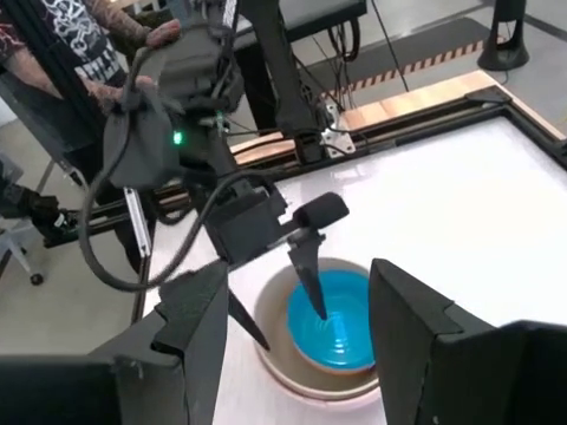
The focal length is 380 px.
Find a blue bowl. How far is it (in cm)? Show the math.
Location: (332, 341)
Opposite edges: (325, 271), (333, 372)
Size in pixels = √((333 - 325)² + (372 - 271)²) = 101 px
Physical size ≈ 12.4 cm
Distance from the camera = focal length × physical size / size in pixels = 380 × 12.4 / 101 = 46.7 cm
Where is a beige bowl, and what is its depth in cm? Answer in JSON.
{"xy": [350, 388], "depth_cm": 41.2}
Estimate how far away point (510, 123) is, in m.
0.704
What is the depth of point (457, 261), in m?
0.552
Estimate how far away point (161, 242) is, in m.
0.780
